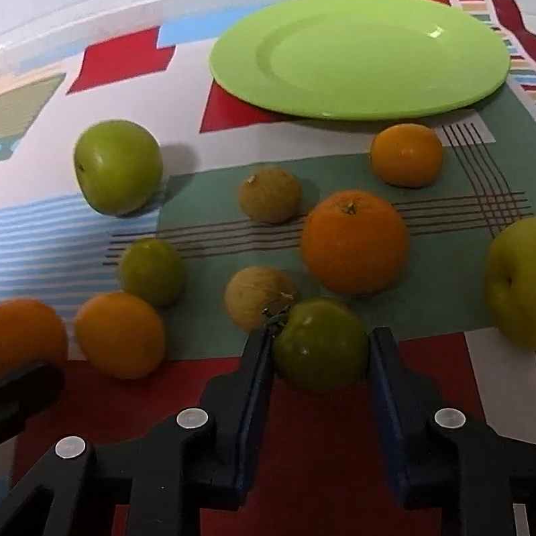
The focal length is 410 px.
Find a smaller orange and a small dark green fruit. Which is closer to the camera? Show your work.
Smaller orange: pixel (406, 155), depth ≈ 18.5 cm
Small dark green fruit: pixel (322, 345), depth ≈ 10.7 cm
Comparison: 10.7 < 18.5
Closer to the camera: small dark green fruit
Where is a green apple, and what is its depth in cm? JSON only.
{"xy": [119, 177], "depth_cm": 17.8}
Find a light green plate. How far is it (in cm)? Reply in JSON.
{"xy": [361, 63], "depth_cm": 28.1}
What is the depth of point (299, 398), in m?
0.138
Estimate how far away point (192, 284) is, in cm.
17.3
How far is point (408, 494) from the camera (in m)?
0.065
